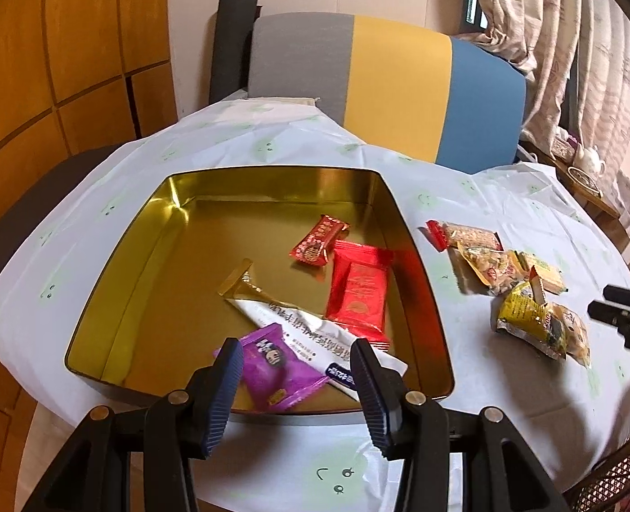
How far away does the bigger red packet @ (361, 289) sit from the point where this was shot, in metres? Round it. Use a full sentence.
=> The camera is separated from the bigger red packet @ (361, 289) by 0.24 metres.
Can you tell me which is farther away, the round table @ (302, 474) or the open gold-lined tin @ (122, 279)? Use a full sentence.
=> In terms of distance to the camera, between the round table @ (302, 474) and the open gold-lined tin @ (122, 279) the larger belongs to the open gold-lined tin.
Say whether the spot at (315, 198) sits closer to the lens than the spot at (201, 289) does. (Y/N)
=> N.
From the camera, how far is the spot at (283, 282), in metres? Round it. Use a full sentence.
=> Looking through the camera, the spot at (283, 282) is about 0.26 metres away.
